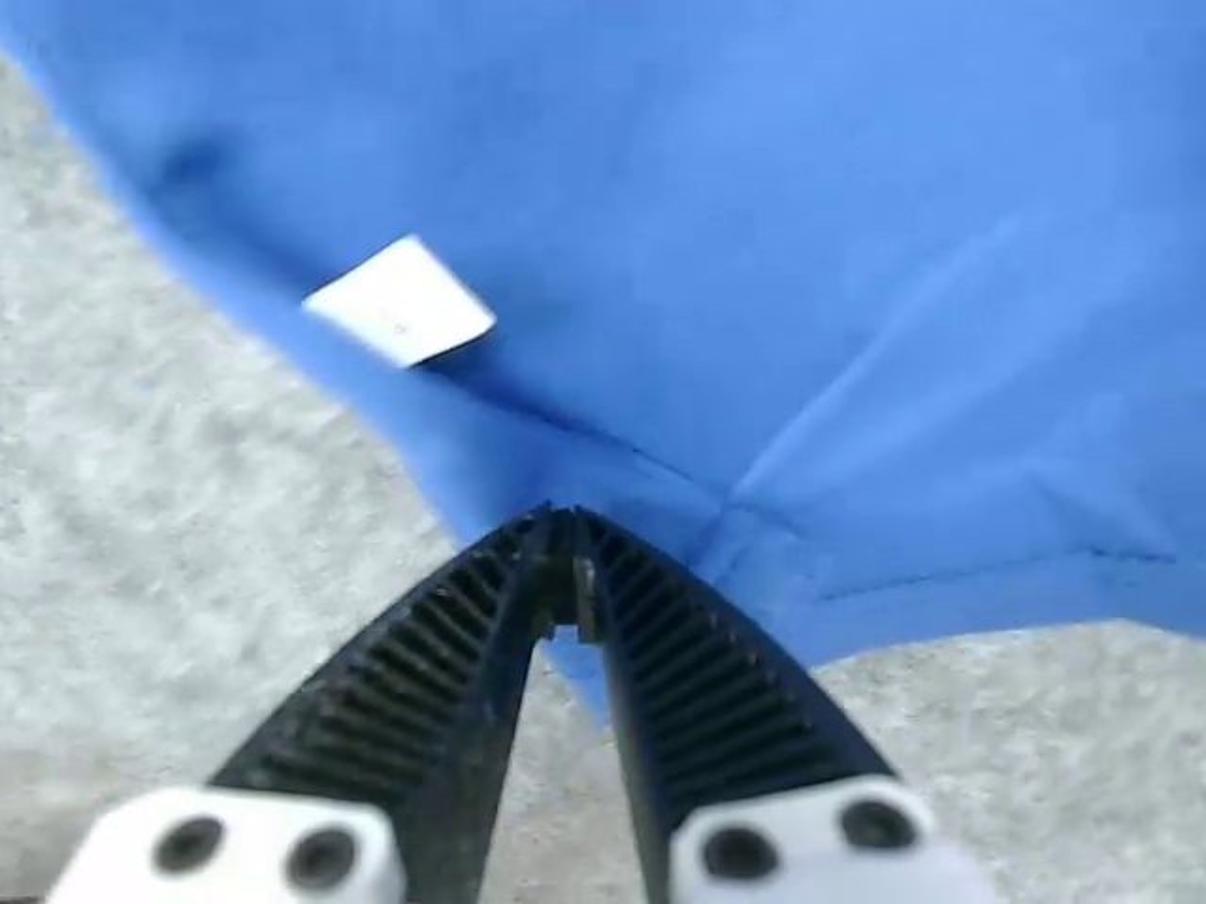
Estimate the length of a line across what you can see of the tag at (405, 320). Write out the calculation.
Real size ≈ 1.8 cm
Endpoints: (368, 260), (430, 359)
Size in the image = √((430 - 368)² + (359 - 260)²) = 117 px
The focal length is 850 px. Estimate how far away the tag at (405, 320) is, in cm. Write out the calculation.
Distance from the camera = focal length · real size / size in the image = 850 · 1.8 / 117 = 13.1 cm
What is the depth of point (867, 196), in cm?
12.1
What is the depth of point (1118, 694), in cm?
16.3
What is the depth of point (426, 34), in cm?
11.7
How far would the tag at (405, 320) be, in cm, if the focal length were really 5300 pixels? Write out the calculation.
Distance from the camera = focal length · real size / size in the image = 5300 · 1.8 / 117 = 81.5 cm
